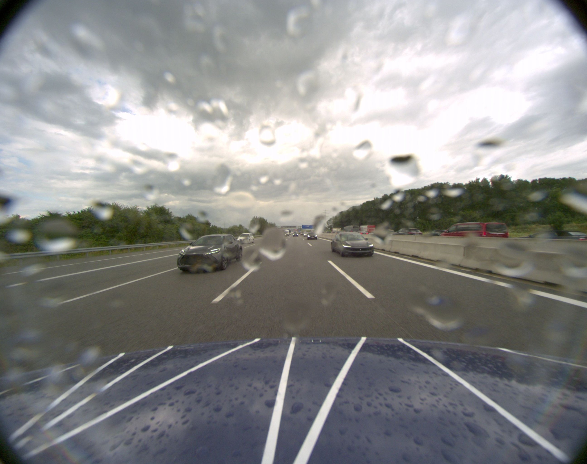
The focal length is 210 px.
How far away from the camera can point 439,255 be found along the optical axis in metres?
9.39

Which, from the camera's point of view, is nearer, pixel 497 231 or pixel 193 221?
pixel 497 231

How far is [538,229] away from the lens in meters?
46.6

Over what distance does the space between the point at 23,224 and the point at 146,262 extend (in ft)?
79.1

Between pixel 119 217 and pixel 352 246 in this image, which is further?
pixel 119 217

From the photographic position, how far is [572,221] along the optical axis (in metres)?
47.1

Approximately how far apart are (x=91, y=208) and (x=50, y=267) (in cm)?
2970

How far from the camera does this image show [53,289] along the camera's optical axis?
686cm

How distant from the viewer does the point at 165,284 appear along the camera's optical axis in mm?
7020

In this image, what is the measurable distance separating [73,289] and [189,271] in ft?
11.3

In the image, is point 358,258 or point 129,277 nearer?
point 129,277

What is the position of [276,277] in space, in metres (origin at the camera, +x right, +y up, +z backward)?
(-0.67, -1.58, -7.60)

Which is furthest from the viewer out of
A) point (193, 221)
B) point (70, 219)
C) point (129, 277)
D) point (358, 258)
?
point (193, 221)

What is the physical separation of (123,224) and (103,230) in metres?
2.44

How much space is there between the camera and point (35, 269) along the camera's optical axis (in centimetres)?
1172

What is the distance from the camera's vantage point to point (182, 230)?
48739 millimetres

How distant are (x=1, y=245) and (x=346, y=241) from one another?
32441 millimetres

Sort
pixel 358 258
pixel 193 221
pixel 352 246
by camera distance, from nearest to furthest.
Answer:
pixel 358 258 → pixel 352 246 → pixel 193 221

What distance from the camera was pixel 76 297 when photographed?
19.2ft

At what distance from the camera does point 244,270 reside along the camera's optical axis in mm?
9312

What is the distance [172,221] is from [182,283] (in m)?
48.1

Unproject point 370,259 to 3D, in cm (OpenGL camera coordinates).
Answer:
(418, -137, -1135)

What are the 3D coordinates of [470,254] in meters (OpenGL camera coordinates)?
(6.58, -0.77, -7.70)
